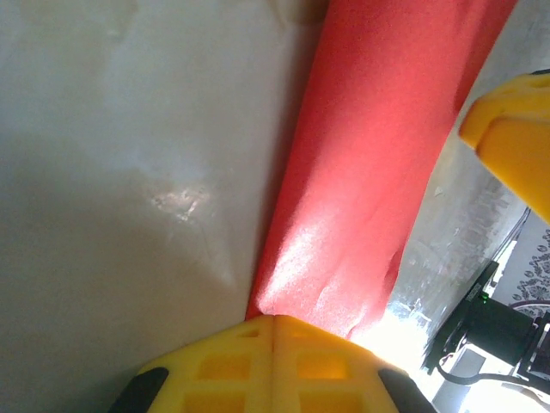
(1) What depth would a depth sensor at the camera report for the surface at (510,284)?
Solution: About 662 mm
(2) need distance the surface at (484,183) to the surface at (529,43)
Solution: About 90 mm
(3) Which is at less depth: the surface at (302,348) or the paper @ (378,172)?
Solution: The surface at (302,348)
